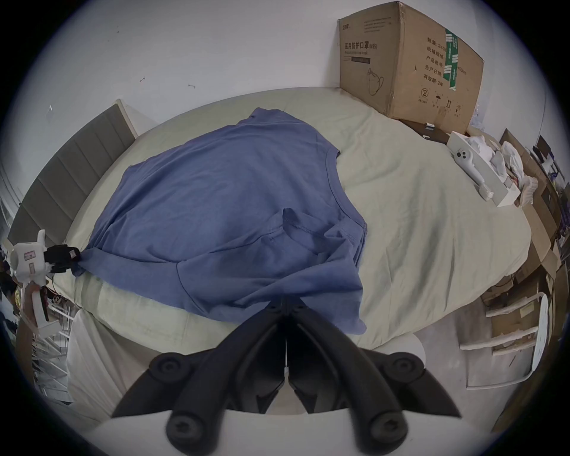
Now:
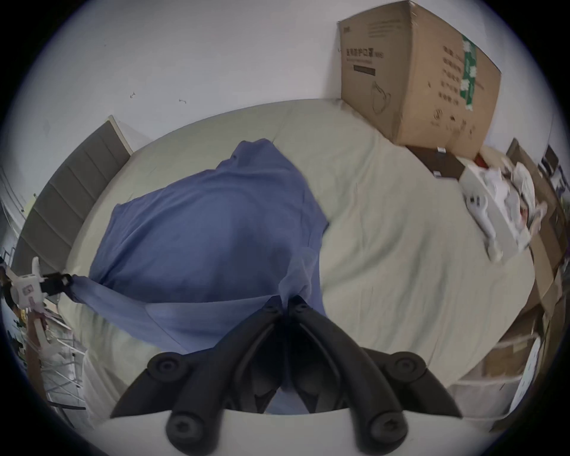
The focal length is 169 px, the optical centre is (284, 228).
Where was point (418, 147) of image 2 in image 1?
[409, 121]
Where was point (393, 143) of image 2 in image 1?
[387, 117]
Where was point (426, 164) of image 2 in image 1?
[416, 131]
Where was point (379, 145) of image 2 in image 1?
[375, 116]
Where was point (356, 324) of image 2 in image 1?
[379, 215]
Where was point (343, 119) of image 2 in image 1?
[342, 100]
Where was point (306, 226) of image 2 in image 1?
[322, 153]
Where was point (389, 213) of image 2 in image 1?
[387, 151]
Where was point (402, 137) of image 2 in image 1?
[394, 111]
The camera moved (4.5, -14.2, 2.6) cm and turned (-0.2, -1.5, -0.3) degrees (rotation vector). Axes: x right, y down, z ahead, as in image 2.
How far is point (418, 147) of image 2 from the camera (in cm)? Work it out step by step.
In image 1: (409, 121)
Lens distortion: too large to triangulate
Depth by eye ~ 40.6 cm
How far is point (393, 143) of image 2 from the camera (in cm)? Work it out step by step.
In image 1: (387, 117)
Lens distortion: too large to triangulate
Depth by eye ~ 42.2 cm
